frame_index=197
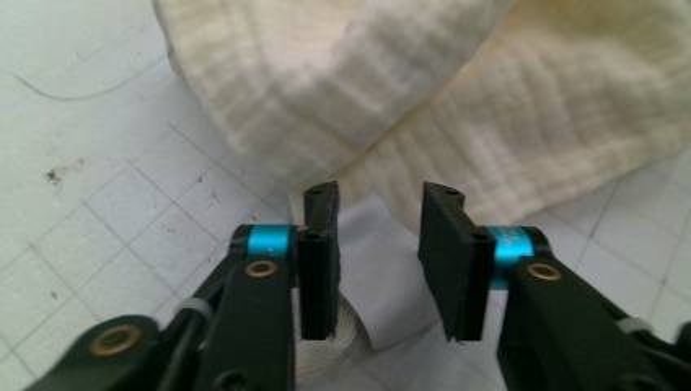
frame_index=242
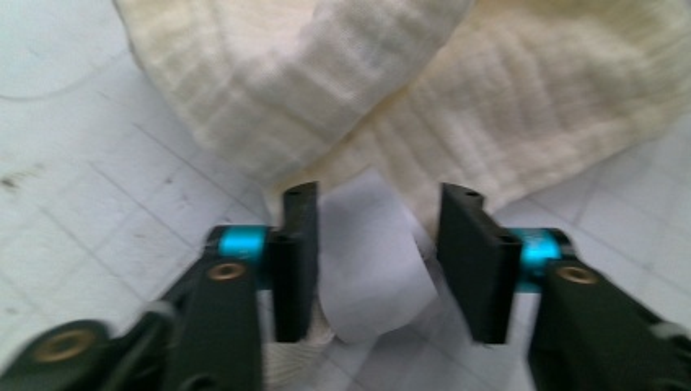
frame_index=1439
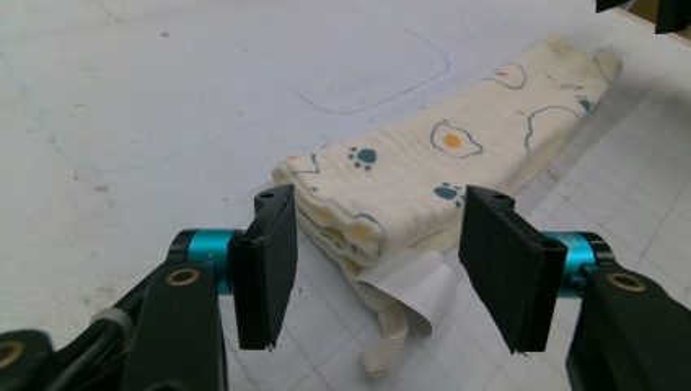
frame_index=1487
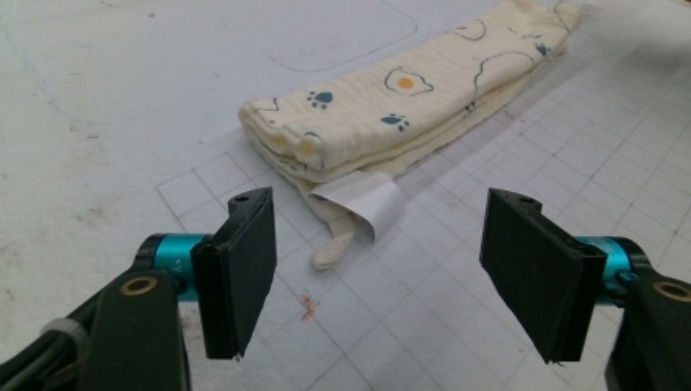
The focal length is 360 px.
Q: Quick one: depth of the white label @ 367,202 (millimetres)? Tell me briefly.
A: Roughly 163 millimetres from the viewpoint.
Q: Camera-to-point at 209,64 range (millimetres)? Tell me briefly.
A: Roughly 245 millimetres.
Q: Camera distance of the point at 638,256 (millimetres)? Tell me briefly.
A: Close to 77 millimetres.
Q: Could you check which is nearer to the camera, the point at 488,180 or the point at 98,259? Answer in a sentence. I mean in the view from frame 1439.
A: The point at 98,259 is nearer the lens.
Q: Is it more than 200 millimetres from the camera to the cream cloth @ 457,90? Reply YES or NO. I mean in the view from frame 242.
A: NO
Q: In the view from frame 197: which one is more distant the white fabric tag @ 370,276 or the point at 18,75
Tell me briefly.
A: Probably the point at 18,75.
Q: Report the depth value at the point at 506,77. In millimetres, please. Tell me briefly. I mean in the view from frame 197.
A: Approximately 112 millimetres.
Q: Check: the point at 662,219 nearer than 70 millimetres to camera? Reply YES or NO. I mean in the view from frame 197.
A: NO
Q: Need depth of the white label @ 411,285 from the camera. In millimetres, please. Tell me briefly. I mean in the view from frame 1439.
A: About 145 millimetres from the camera.
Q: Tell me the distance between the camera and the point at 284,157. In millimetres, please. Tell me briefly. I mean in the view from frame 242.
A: Depth: 79 millimetres.
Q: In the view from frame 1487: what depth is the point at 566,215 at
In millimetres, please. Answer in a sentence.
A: I'd estimate 190 millimetres.
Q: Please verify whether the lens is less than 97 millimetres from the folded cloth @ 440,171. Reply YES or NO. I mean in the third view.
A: NO
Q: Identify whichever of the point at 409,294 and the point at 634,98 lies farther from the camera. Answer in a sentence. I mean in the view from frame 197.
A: The point at 634,98 is the more distant one.
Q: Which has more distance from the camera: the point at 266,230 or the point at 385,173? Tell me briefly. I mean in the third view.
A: Probably the point at 385,173.
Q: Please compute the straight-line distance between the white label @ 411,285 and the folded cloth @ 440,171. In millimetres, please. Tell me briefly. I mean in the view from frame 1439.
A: About 63 millimetres apart.
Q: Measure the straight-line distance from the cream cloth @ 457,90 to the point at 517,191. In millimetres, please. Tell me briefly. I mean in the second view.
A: ~34 millimetres
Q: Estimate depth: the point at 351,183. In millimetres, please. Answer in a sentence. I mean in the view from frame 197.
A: Its depth is about 100 millimetres.
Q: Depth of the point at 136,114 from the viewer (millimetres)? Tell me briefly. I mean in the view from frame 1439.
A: 198 millimetres.
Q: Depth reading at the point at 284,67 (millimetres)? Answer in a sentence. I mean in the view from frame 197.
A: That's 90 millimetres.
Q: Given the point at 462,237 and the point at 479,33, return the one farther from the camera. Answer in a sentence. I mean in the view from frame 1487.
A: The farther one is the point at 479,33.
